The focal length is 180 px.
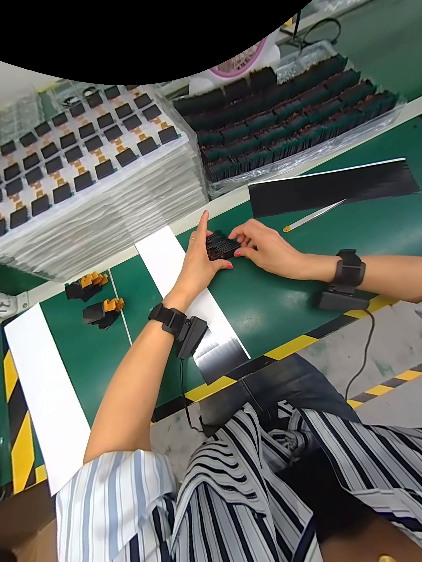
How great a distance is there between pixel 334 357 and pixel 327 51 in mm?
1132

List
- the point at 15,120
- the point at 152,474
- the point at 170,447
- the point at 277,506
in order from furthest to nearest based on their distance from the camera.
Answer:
the point at 170,447 > the point at 15,120 > the point at 277,506 > the point at 152,474

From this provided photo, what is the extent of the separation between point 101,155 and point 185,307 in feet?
0.942

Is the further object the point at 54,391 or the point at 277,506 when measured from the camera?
the point at 54,391

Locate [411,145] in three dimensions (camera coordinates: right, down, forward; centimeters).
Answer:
(44.9, -30.4, 40.9)

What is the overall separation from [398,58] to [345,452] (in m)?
1.307

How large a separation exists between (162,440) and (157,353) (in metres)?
0.993

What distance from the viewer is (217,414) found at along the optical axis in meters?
0.429

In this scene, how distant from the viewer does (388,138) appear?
408mm

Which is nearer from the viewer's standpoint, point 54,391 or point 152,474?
point 152,474

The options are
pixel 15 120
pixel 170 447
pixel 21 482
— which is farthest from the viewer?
pixel 170 447

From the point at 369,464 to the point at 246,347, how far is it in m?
0.177

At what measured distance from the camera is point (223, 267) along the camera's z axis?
13.33 inches

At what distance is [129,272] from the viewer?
38.3 cm

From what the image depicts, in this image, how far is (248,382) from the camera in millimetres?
447

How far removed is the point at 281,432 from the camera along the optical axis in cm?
32.6

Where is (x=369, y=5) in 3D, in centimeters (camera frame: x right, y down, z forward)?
(49.0, -85.6, 56.5)

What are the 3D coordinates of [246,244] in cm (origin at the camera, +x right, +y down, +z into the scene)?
(6.8, -7.0, 34.7)

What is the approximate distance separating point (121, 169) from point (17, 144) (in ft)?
0.852

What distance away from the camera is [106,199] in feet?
0.975

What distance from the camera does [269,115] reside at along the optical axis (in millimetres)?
431

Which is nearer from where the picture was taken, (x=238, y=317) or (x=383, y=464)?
(x=383, y=464)

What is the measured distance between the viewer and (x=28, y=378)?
1.145 feet
